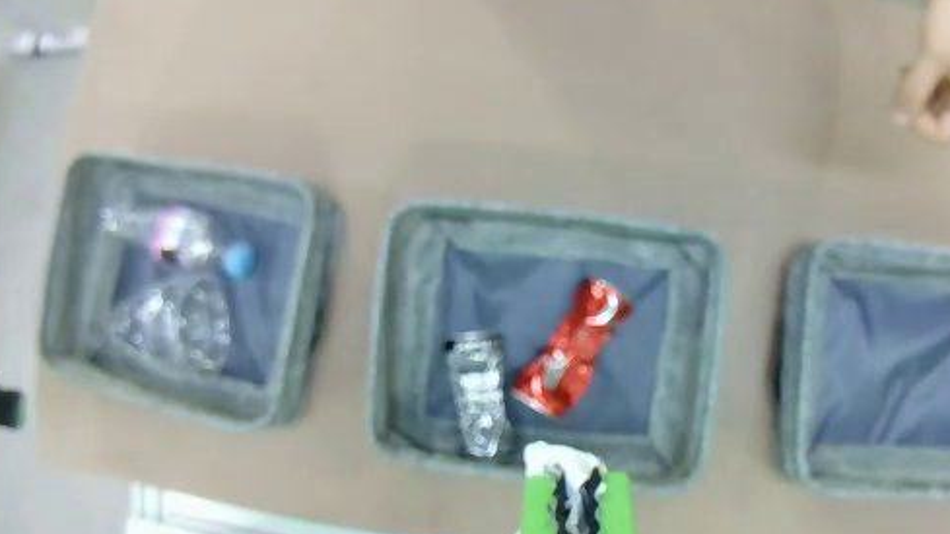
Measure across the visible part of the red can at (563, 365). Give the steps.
True span: about 12.1 cm
Endpoints: (534, 409), (615, 290)
Apparent span = sqrt((615 - 534)^2 + (409 - 290)^2) = 144 px
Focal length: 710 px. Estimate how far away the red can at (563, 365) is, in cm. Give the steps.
Distance = focal length * true span / apparent span = 710 * 12.1 / 144 = 59.7 cm
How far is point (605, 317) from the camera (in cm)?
59.6
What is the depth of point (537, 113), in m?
0.646
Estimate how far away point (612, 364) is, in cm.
64.6
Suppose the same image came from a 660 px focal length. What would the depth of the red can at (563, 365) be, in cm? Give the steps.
Distance = focal length * true span / apparent span = 660 * 12.1 / 144 = 55.5 cm
